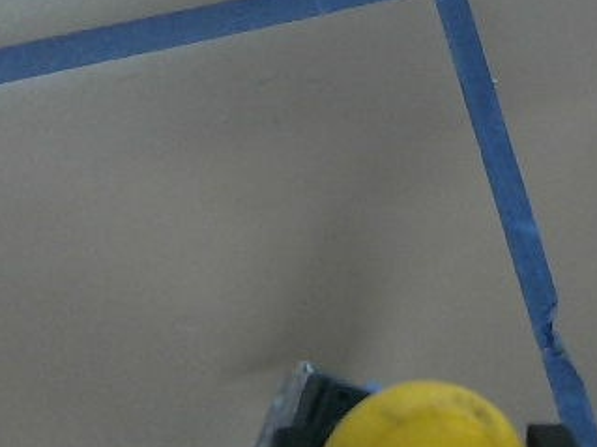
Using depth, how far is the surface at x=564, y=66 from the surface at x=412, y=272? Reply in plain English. approx 7.8 centimeters
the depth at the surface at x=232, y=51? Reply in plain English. It's roughly 25.2 centimeters from the lens.
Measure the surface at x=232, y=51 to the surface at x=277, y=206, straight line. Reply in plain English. I'd say 4.7 centimeters.
